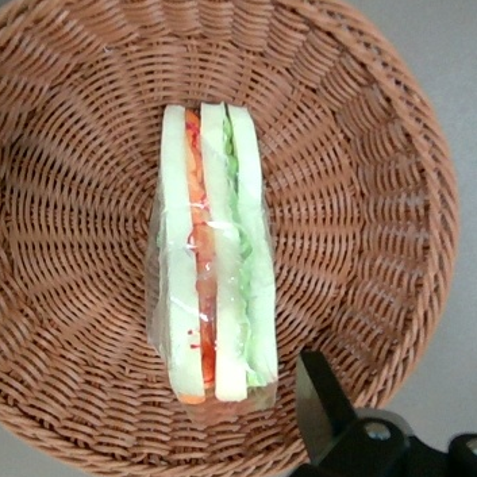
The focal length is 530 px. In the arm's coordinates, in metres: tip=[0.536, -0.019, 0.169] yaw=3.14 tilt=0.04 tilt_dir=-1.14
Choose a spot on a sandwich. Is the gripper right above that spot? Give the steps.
Sandwich: at (216, 253)
Where the gripper would land: (188, 294)
Error right in the image: about 0.012 m
Error up in the image: about 0.014 m
Image right, in the arm's axes = (cos(yaw), sin(yaw)) = (cos(3.14), sin(3.14)) = (-1.000, 0.002)
Image up, in the arm's axes = (-sin(yaw), cos(yaw)) = (-0.002, -1.000)
Move = error right * image right + error up * image up = 0.012 * (-1.000, 0.002) + 0.014 * (-0.002, -1.000) = (-0.012, -0.014) m
Goal = tip + move = (0.536, -0.019) + (-0.012, -0.014) = (0.524, -0.033) m
Length of the move = sqrt((-0.012)^2 + (-0.014)^2) = 0.018 m
Lined up (within 0.02 m)? 0.018 < 0.02, so yes
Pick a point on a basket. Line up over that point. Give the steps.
Basket: at (24, 210)
Where the gripper would land: (188, 294)
Error right in the image: about -0.103 m
Error up in the image: about 0.020 m
Image right, in the arm's axes = (cos(yaw), sin(yaw)) = (cos(3.14), sin(3.14)) = (-1.000, 0.002)
Image up, in the arm's axes = (-sin(yaw), cos(yaw)) = (-0.002, -1.000)
Move = error right * image right + error up * image up = -0.103 * (-1.000, 0.002) + 0.020 * (-0.002, -1.000) = (0.103, -0.020) m
Goal = tip + move = (0.536, -0.019) + (0.103, -0.020) = (0.639, -0.039) m
Length of the move = sqrt(0.103^2 + (-0.020)^2) = 0.105 m
Lined up already (within 0.02 m)? 0.105 >= 0.02, so no
